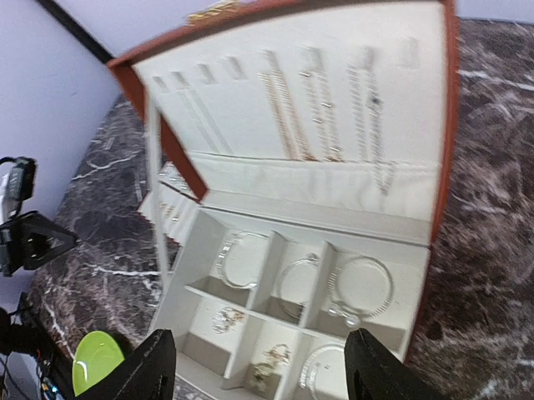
In this photo, is the gripper on the right or the left side of the lid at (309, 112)?

Left.

In this photo, would you say the mixed jewelry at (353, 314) is down or up from the lid?

Down.

Does the mixed jewelry have to shift right to be in line with the gripper, which stays put? Write 1 for yes and 0 for no.

0

